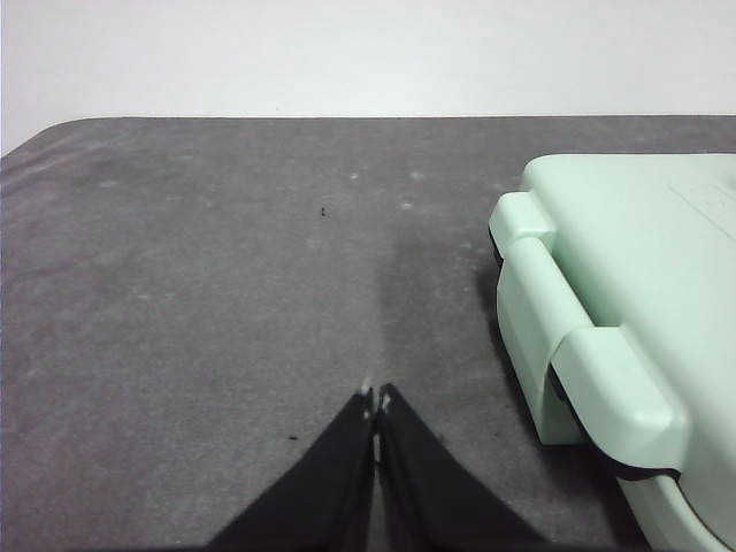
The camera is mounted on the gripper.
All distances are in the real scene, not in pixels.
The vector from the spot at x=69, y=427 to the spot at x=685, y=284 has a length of 29.0cm.
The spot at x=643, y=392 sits 17.6cm from the camera.
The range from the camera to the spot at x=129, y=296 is 35.2cm.
